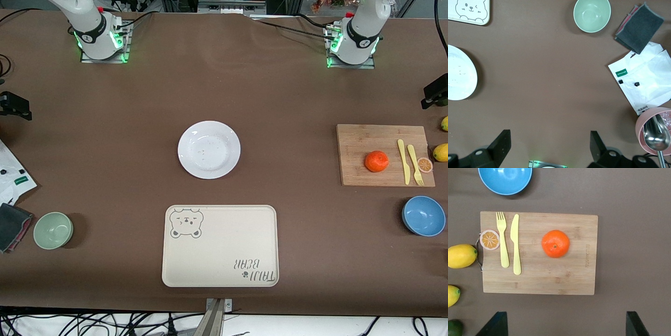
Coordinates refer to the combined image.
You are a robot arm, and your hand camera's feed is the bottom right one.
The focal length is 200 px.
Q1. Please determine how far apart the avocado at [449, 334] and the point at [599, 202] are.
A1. About 0.568 meters.

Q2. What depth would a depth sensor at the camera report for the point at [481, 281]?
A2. That's 0.633 meters.

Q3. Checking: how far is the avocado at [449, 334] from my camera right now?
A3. I'd say 0.619 meters.

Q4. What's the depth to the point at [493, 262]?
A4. 0.604 meters.

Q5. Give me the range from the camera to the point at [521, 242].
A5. Looks like 0.588 meters.

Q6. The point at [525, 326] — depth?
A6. Around 0.655 meters.

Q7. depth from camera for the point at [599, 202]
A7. Roughly 0.564 meters.

